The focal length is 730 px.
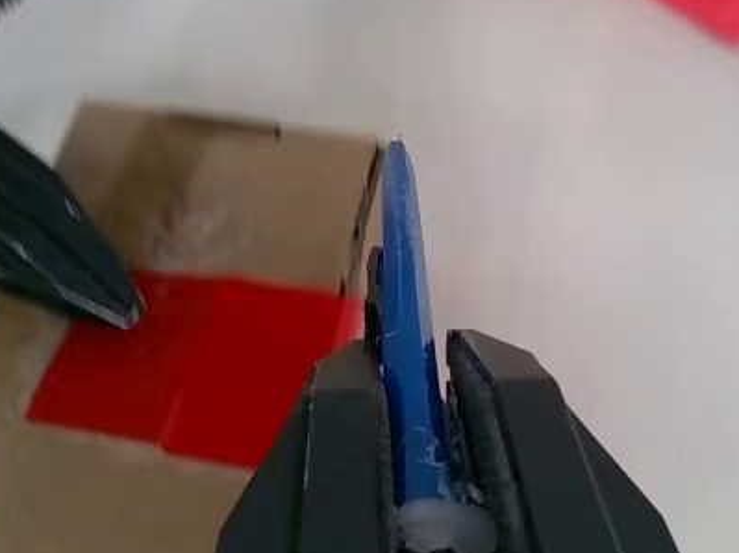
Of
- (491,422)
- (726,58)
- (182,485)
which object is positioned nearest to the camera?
(491,422)

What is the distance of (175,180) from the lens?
19.2 centimetres

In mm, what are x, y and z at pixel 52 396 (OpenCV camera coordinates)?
(-71, 27, 163)

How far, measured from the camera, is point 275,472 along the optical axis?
0.066m

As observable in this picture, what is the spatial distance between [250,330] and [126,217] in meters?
0.049

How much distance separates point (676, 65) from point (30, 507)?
0.841ft

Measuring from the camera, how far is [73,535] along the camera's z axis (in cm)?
14.9

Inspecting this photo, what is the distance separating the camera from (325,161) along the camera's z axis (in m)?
0.193

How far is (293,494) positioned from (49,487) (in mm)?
112

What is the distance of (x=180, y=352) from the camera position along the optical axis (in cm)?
16.6

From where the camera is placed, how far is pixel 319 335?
0.165 m

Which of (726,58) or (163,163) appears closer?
(163,163)

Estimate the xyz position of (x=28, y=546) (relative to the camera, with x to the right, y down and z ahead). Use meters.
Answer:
(-0.070, 0.055, 0.148)

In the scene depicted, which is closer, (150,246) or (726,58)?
(150,246)

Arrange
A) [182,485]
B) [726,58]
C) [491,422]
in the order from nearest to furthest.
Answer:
[491,422], [182,485], [726,58]

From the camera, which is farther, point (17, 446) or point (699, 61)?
point (699, 61)

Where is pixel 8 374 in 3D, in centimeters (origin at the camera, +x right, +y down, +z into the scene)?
(-8.3, 2.2, 16.7)

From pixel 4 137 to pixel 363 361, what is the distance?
128 millimetres

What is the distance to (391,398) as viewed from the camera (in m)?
0.077

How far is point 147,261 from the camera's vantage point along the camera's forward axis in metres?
0.180

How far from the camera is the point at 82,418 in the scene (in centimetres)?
16.0

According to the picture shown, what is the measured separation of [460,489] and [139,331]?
118mm
